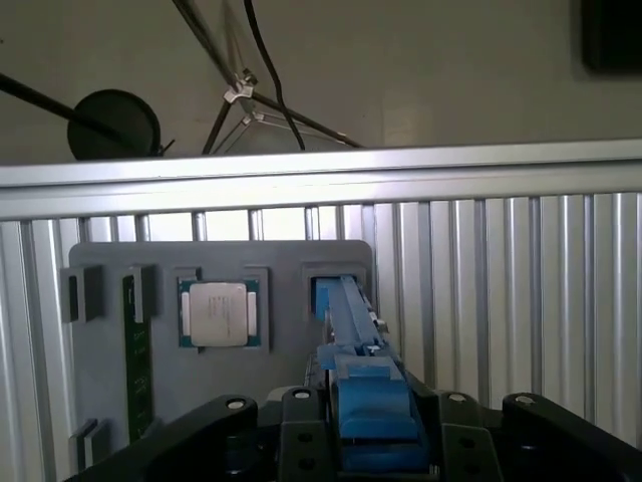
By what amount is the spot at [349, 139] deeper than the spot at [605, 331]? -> 0.762 m
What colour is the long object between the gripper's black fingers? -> Blue
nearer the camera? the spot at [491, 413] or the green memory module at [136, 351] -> the spot at [491, 413]
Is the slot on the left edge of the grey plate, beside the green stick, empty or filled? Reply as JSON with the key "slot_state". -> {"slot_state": "empty"}
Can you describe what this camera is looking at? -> A black gripper with a blue part between its fingers reaches over a grey plate that holds a computer processor and a narrow green circuit board. The plate lies on a ribbed, silvery metal surface. Beyond its edge are a pale floor, the legs of a stand and a black cable.
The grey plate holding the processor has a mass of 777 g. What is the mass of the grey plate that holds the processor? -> The grey plate has a mass of 777 g.
